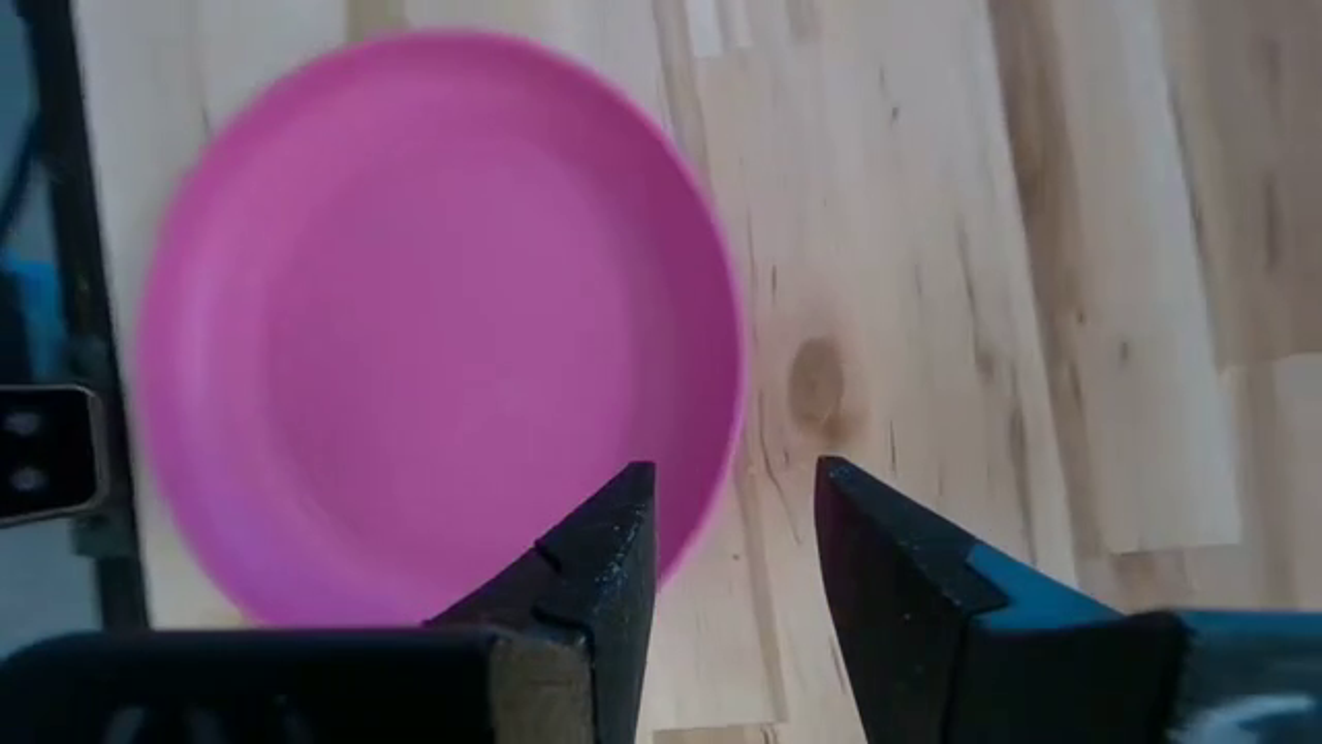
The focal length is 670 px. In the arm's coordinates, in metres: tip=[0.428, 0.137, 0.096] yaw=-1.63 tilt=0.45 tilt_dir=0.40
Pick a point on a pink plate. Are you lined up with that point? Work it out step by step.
Pink plate: pixel (438, 337)
Going straight down, the gripper lands at: (779, 447)
Gap right in the picture ≈ -0.111 m
Gap up in the picture ≈ 0.035 m
Picture right, in the arm's axes = (cos(yaw), sin(yaw)) = (cos(-1.63), sin(-1.63)) = (-0.059, -0.998)
Picture up, in the arm's axes = (-sin(yaw), cos(yaw)) = (0.998, -0.059)
Move = gap right * picture right + gap up * picture up = -0.111 * (-0.059, -0.998) + 0.035 * (0.998, -0.059) = (0.041, 0.109) m
Target = tip + move = (0.428, 0.137) + (0.041, 0.109) = (0.469, 0.246) m
Length of the move = sqrt(0.041^2 + 0.109^2) = 0.116 m
Lined up (within 0.02 m)? 0.116 >= 0.02, so no
